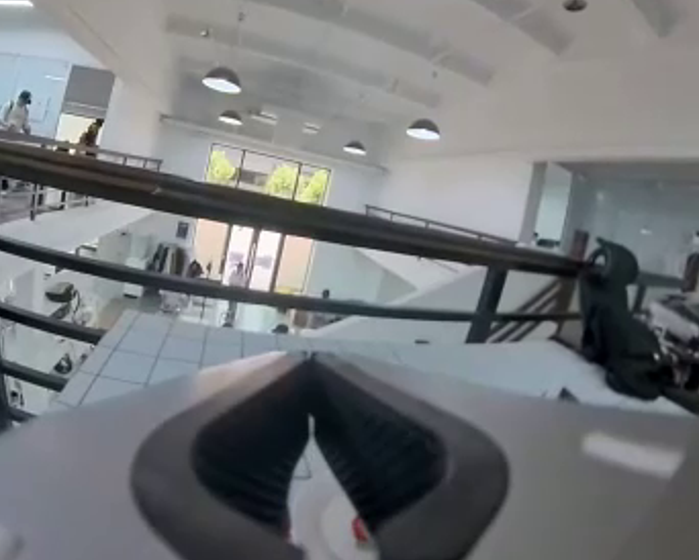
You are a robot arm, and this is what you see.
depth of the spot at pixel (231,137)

5.58m

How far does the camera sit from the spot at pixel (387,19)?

3.36m

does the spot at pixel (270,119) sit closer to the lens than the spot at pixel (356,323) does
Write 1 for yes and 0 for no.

0

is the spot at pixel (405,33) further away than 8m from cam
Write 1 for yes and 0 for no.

0

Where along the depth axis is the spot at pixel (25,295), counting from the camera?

2.32m

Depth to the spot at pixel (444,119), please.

5.26m

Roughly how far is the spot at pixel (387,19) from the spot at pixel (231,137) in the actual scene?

3.88m

